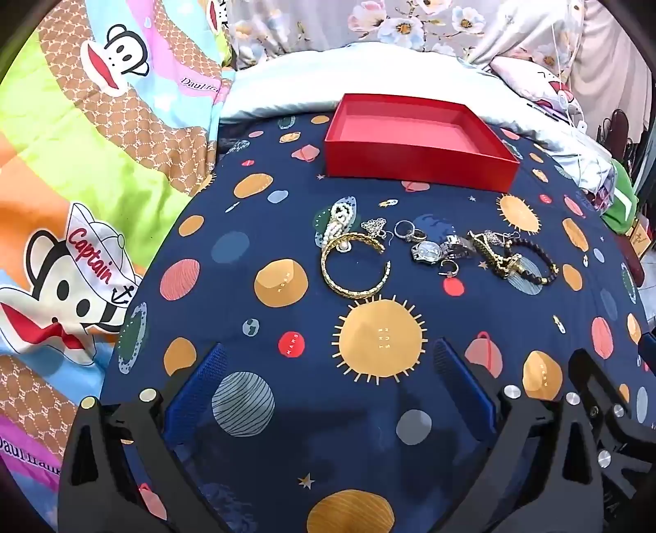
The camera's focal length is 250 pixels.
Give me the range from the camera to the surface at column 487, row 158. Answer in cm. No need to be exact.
Close to 23 cm.
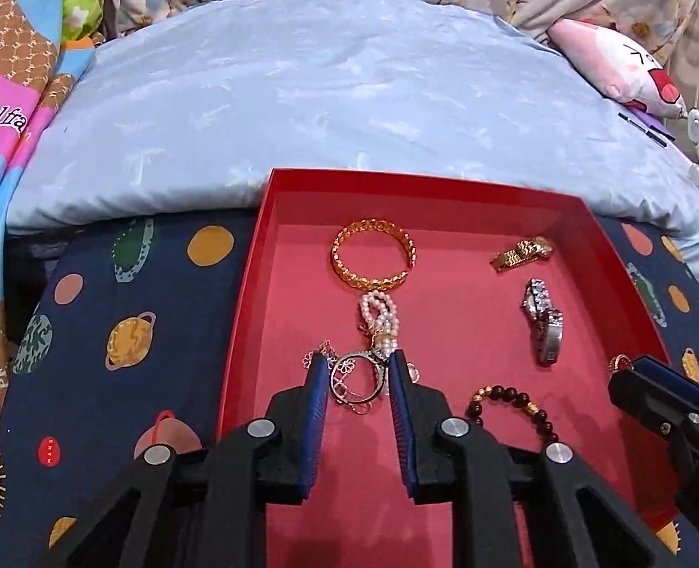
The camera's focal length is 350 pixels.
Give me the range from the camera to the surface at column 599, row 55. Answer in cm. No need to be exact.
Close to 56 cm.
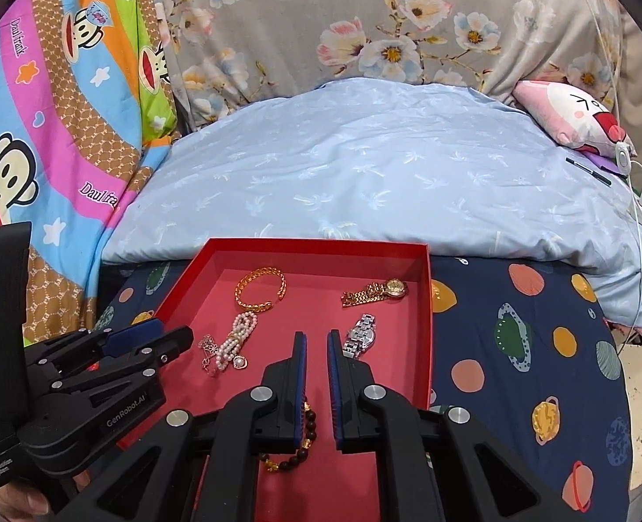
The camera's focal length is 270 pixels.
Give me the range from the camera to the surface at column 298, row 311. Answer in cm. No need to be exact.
Close to 26 cm.
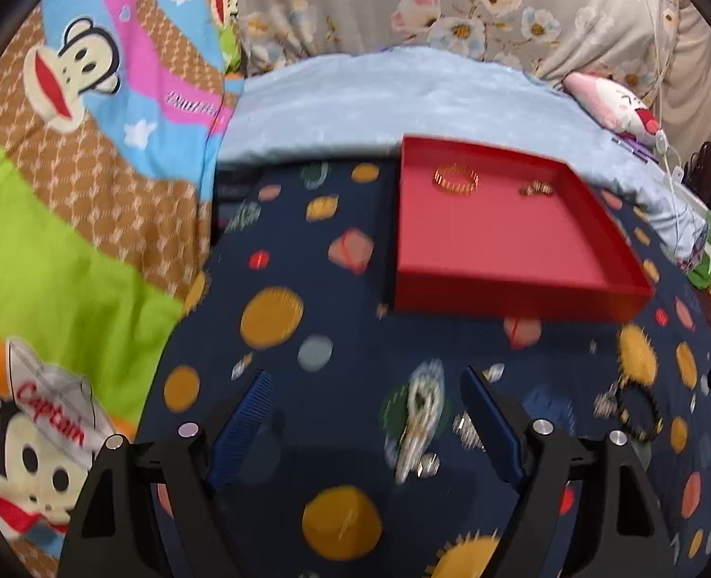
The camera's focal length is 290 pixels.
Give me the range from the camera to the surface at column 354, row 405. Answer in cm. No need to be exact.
Close to 18 cm.
